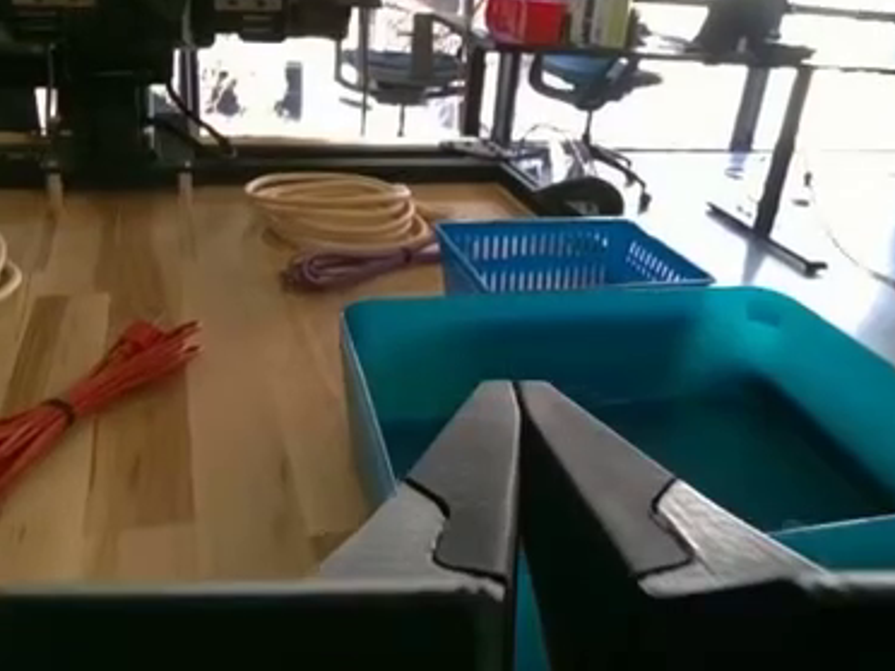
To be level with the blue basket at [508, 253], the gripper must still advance 0.412 metres.
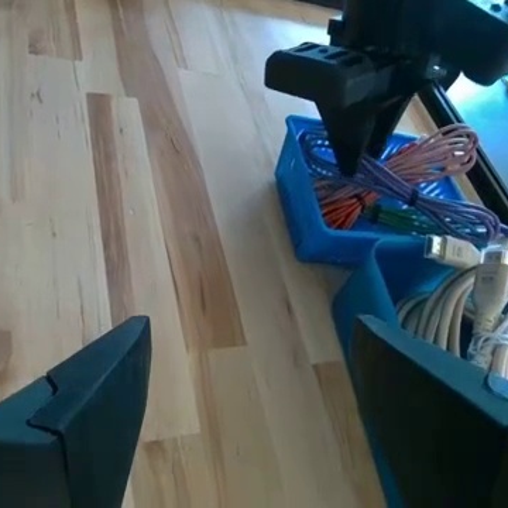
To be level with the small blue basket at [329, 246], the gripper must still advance 0.218 metres.
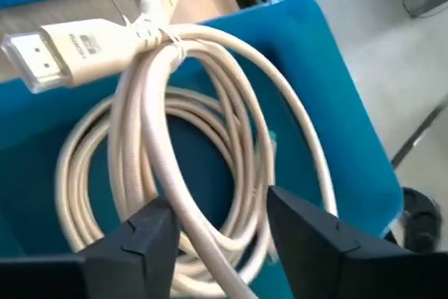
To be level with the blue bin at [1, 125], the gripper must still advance 0.050 metres.
